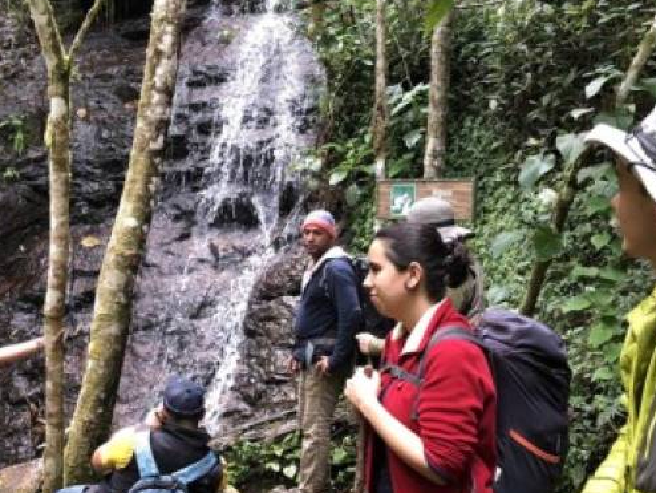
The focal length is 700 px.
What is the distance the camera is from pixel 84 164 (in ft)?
34.9

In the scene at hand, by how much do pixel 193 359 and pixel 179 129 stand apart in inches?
166

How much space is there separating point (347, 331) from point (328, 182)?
454cm

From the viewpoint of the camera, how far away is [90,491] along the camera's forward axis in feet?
13.4

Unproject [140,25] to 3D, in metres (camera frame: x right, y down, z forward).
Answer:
(-3.56, -4.16, 12.96)

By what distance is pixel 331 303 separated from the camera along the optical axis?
510 centimetres

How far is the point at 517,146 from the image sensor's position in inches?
290

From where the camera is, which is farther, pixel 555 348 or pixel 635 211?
pixel 555 348

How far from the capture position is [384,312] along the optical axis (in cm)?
226

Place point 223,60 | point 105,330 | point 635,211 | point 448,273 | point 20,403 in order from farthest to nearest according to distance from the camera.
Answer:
1. point 223,60
2. point 20,403
3. point 105,330
4. point 448,273
5. point 635,211

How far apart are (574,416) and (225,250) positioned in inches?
226

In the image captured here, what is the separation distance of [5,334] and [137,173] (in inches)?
206

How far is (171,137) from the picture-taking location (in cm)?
1069

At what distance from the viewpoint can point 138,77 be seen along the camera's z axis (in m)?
11.7

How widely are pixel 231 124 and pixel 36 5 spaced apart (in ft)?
21.5

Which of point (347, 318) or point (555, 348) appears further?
point (347, 318)

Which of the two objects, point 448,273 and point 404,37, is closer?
point 448,273

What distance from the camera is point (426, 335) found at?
82.9 inches

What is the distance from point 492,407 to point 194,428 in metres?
2.25

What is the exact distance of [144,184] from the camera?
4.70 meters

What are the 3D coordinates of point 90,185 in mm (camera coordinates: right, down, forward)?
(-3649, -940, 10459)

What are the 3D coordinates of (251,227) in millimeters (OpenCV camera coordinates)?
(-1075, -258, 9662)

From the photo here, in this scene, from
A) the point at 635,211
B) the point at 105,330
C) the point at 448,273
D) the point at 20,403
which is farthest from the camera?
the point at 20,403
